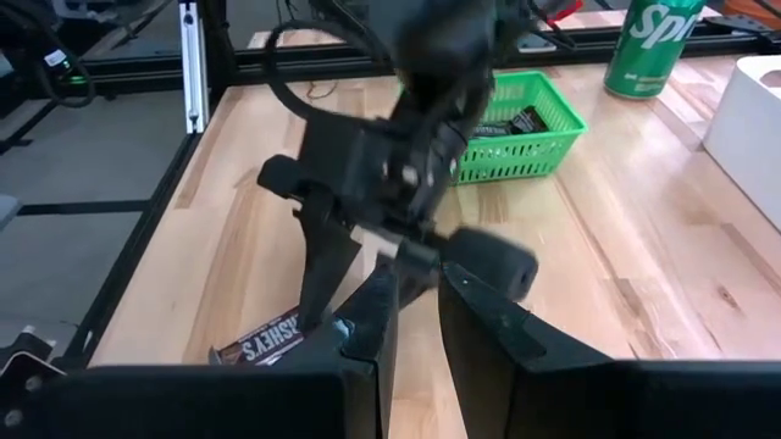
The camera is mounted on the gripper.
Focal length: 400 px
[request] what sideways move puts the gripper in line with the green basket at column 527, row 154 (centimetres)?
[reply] Probably 11.2 cm to the right.
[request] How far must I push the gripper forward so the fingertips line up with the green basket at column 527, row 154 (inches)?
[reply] Approx. 9.9 in.
